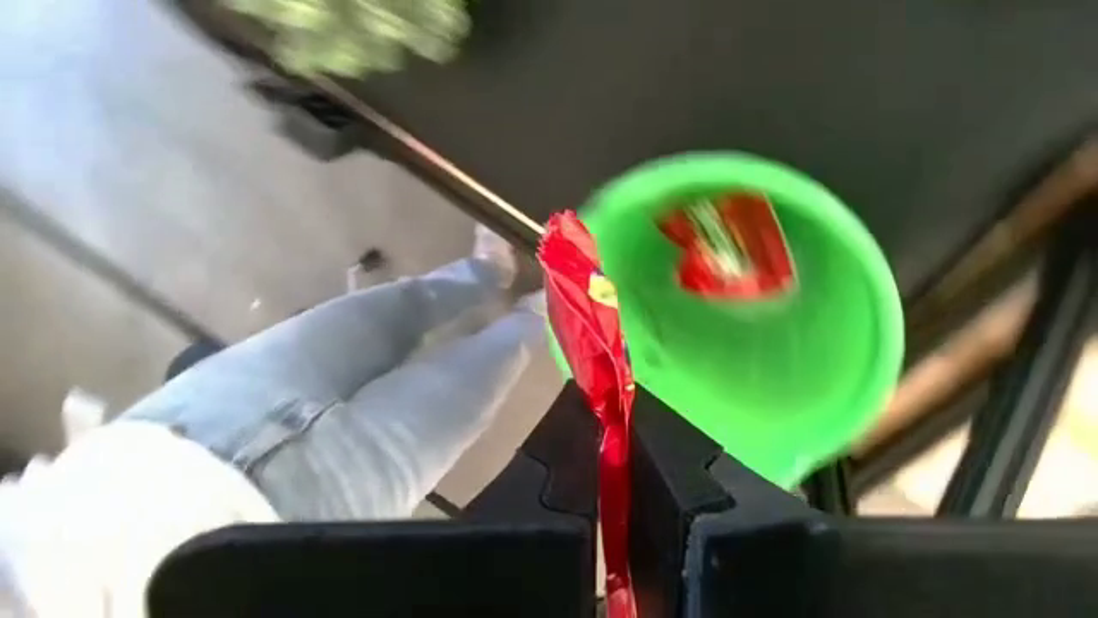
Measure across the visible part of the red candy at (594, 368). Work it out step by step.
Physical size ~ 5.9 cm
Edge pixels: (564, 210), (629, 544)
Size in pixels = sqrt((629 - 564)**2 + (544 - 210)**2) = 340 px
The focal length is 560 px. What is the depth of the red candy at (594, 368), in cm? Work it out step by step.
Distance from the camera = focal length * physical size / size in pixels = 560 * 5.9 / 340 = 9.7 cm
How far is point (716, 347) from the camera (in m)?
0.379
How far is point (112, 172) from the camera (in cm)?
167.3
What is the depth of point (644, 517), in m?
0.078
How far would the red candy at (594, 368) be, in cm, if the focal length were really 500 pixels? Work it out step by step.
Distance from the camera = focal length * physical size / size in pixels = 500 * 5.9 / 340 = 8.7 cm
